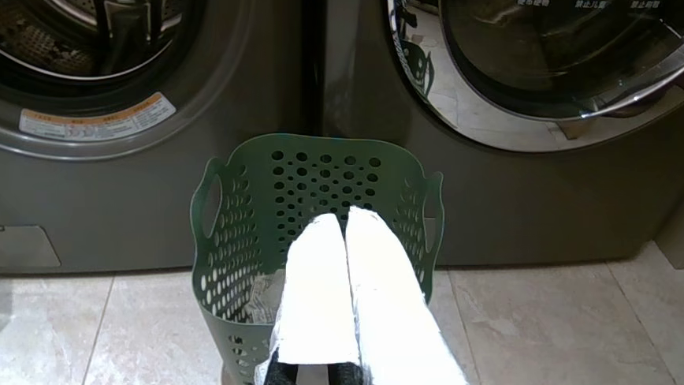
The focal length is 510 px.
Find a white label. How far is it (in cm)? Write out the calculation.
Position in the image: (83, 129)
Edge pixels: (21, 130), (175, 110)
Size in pixels = √((175 - 21)² + (130 - 110)²) = 155 px
Actual size ≈ 25.0 cm
Depth = focal length × actual size / size in pixels = 510 × 25.0 / 155 = 82.3 cm
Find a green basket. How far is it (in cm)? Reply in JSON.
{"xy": [294, 177], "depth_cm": 89.7}
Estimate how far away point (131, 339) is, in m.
0.944
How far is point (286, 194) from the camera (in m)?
0.923
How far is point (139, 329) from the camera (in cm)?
95.8
